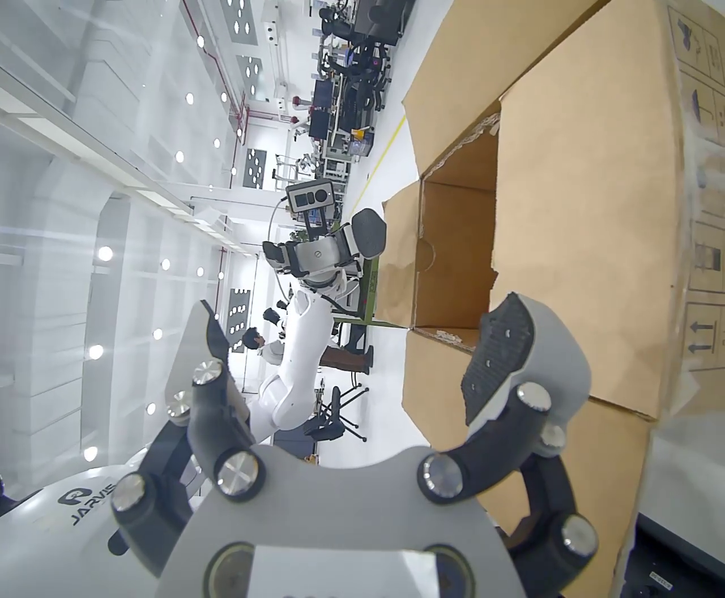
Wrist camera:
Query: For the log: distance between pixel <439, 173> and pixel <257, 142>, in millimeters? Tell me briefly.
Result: The real-world distance between pixel <439, 173> and pixel <257, 142> is approximately 7110 mm.
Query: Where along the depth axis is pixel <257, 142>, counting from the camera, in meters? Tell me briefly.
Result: The camera is separated from pixel <257, 142> by 6.236 m.
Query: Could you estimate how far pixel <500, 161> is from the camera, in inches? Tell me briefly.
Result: Pixel <500, 161> sits 8.8 in from the camera.
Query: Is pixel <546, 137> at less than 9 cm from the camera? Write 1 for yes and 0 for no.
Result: 0
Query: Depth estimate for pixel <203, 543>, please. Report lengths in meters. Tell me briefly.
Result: Looking through the camera, pixel <203, 543> is about 0.047 m away.
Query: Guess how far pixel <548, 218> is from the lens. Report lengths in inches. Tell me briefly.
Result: Pixel <548, 218> is at a depth of 7.0 in.
